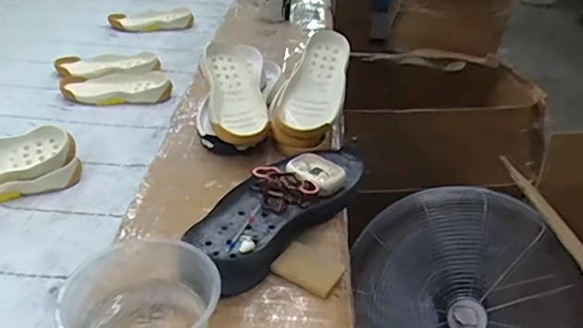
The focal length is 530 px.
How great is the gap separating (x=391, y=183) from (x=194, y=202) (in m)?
0.997

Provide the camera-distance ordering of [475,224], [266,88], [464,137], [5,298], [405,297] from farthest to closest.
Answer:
1. [464,137]
2. [405,297]
3. [475,224]
4. [266,88]
5. [5,298]

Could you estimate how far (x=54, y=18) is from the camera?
4.616 ft

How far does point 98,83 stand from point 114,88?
0.033m

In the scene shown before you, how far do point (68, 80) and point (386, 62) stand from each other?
1000 mm

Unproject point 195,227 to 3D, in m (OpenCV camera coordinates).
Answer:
(-0.109, 0.072, 0.598)

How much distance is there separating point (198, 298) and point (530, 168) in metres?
1.195

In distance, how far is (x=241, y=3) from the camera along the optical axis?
4.735ft

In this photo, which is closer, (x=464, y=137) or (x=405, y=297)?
(x=405, y=297)

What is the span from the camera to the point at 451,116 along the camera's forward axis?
4.494 feet

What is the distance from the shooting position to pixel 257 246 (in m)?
0.581

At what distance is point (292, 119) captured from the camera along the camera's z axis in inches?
31.22

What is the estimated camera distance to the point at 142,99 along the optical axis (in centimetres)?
102.7

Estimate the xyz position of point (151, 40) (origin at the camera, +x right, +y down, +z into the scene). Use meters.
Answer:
(-0.351, -0.309, 1.317)

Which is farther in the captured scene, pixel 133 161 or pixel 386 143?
pixel 386 143

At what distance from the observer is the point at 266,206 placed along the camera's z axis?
64.6 centimetres

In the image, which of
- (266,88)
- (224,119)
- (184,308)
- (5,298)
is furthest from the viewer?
(266,88)

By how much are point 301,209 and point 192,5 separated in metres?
1.077

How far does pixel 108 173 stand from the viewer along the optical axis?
0.805 meters

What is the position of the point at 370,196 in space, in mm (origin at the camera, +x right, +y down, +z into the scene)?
(219, 91, 1458)

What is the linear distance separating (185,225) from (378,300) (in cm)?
76.9

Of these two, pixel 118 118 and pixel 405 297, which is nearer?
pixel 118 118

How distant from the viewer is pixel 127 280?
520 mm
